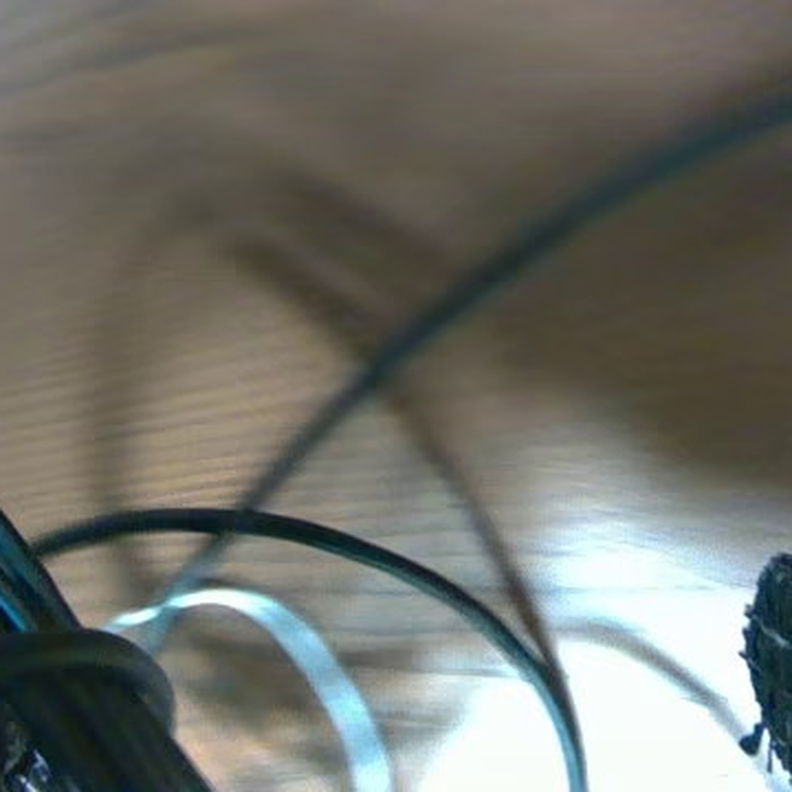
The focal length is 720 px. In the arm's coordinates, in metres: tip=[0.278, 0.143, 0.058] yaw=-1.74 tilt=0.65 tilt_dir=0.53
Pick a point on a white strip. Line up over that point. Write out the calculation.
White strip: pixel (364, 746)
Going straight down, the gripper lands at: (508, 568)
Error right in the picture ≈ -0.037 m
Error up in the picture ≈ -0.046 m
Picture right, in the arm's axes = (cos(yaw), sin(yaw)) = (cos(-1.74), sin(-1.74)) = (-0.168, -0.986)
Picture up, in the arm's axes = (-sin(yaw), cos(yaw)) = (0.986, -0.168)
Move = error right × picture right + error up × picture up = -0.037 × (-0.168, -0.986) + (-0.046) × (0.986, -0.168) = (-0.039, 0.044) m
Goal = tip + move = (0.278, 0.143) + (-0.039, 0.044) = (0.239, 0.187) m
Length of the move = √((-0.039)² + 0.044²) = 0.059 m
Lined up before the move (within 0.02 m)? 0.059 ≥ 0.02, so no
